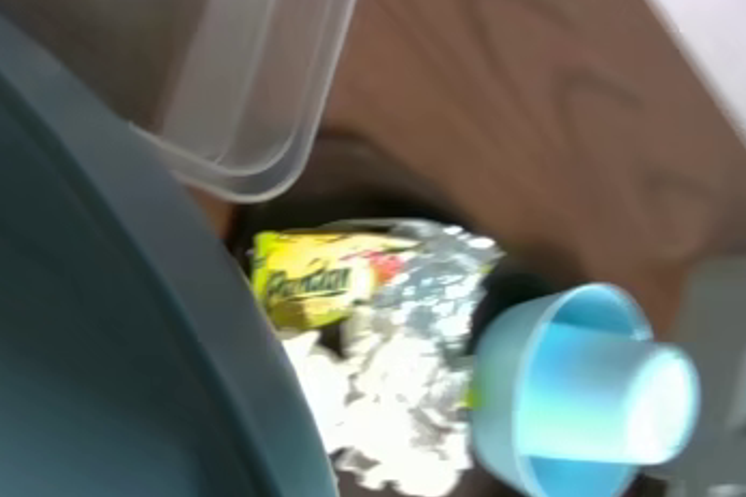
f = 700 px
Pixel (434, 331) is 2.9 centimetres above the table.
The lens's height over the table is 25.3 centimetres.
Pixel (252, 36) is 6.7 centimetres above the table.
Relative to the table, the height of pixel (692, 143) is 0.0 centimetres.
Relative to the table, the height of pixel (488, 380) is 3.0 centimetres.
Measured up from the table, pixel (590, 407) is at 6.6 centimetres.
